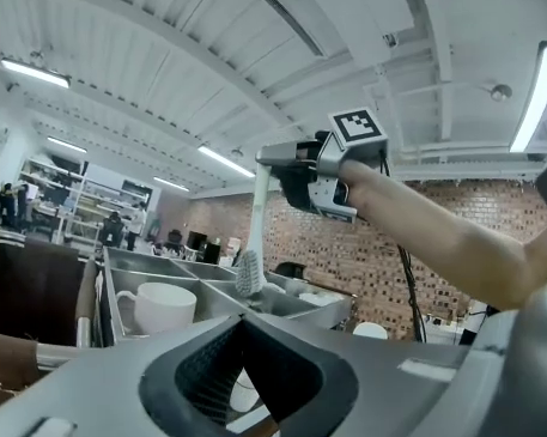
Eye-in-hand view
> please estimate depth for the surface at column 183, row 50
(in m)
~1.123 m
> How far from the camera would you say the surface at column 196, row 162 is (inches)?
~152.7 in
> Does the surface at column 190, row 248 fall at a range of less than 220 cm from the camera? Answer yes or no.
no
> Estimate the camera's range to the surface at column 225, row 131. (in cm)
~269.8 cm
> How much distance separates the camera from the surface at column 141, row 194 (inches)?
~147.0 in
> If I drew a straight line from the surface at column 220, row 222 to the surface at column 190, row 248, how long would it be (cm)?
~90.9 cm
